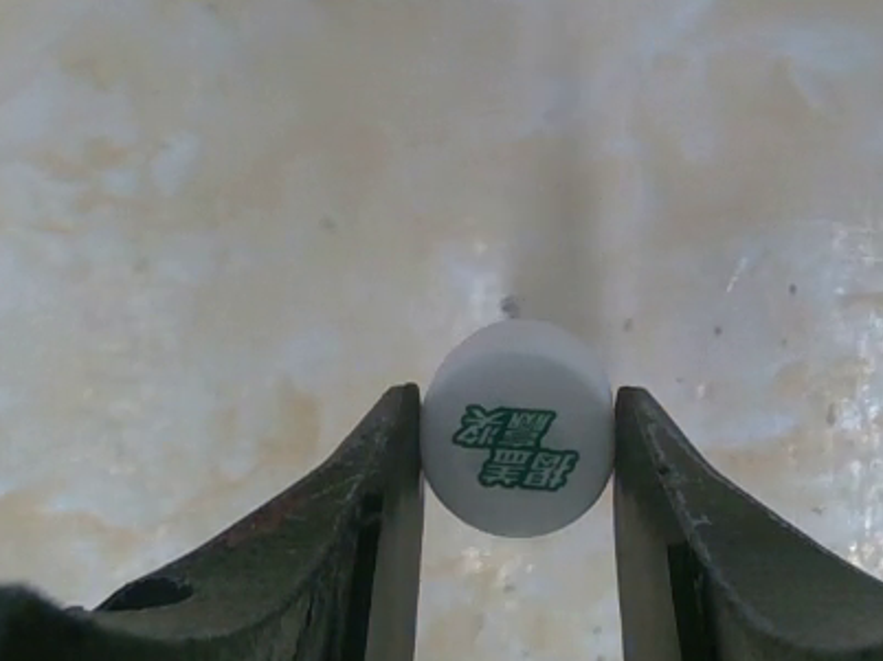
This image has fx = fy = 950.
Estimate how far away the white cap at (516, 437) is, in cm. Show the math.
Actual size ≈ 3.1 cm
Edge pixels: (516, 321), (516, 536)
Size in the image = 536 − 321 = 215 px
Distance from the camera = focal length × actual size / size in the image = 950 × 3.1 / 215 = 13.7 cm
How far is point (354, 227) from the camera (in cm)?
21.0
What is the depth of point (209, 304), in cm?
21.5
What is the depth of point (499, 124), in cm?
20.5
